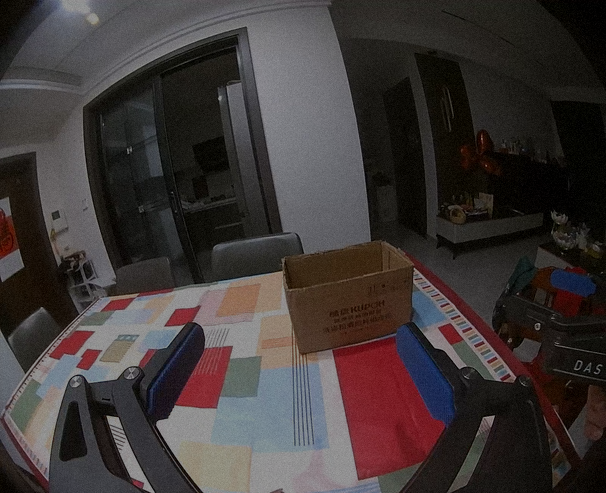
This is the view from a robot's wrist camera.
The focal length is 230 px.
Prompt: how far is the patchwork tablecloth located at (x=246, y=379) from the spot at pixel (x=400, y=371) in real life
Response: 0.9 feet

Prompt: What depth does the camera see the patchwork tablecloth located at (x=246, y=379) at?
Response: 1.3 feet

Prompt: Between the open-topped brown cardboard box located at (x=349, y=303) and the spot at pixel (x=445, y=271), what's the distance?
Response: 6.5 feet

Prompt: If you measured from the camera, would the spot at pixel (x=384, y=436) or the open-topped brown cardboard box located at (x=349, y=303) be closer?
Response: The spot at pixel (x=384, y=436)

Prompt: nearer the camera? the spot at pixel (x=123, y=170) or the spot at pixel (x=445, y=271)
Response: The spot at pixel (x=123, y=170)

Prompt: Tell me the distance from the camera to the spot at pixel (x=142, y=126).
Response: 4.2 feet

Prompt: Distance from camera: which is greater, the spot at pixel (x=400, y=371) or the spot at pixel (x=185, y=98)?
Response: The spot at pixel (x=185, y=98)

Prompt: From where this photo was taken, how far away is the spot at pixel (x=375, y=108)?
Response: 10.0 feet

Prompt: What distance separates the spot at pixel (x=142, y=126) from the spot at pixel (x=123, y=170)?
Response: 1.3 feet

